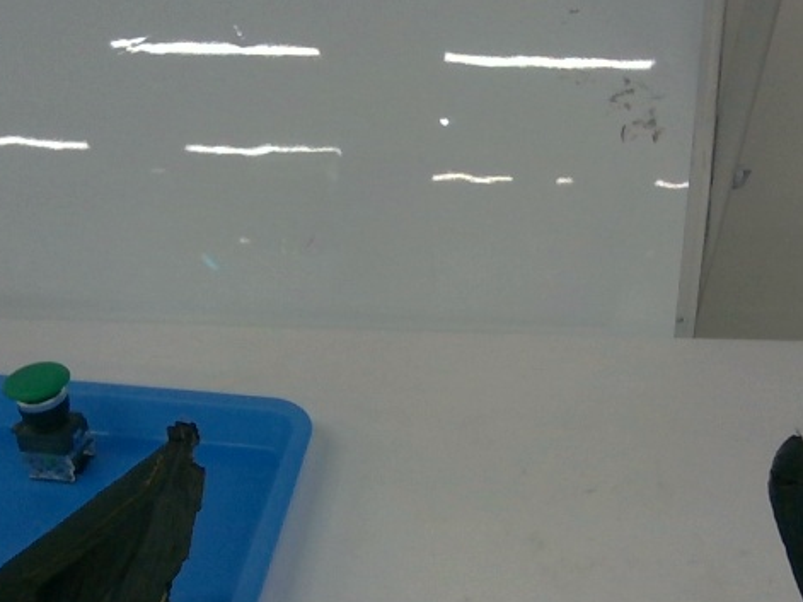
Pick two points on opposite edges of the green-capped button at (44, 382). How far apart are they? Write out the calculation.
Real size ≈ 3.8 cm
Opposite edges: (4, 382), (67, 382)
Apparent size = 67 - 4 = 63 px
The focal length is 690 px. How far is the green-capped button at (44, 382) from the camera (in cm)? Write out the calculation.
Depth = focal length * real size / apparent size = 690 * 3.8 / 63 = 41.6 cm
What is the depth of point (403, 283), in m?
0.655
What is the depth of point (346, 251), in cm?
64.5
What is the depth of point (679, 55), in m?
0.617
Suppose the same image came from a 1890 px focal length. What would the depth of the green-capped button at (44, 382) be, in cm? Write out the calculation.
Depth = focal length * real size / apparent size = 1890 * 3.8 / 63 = 114.0 cm
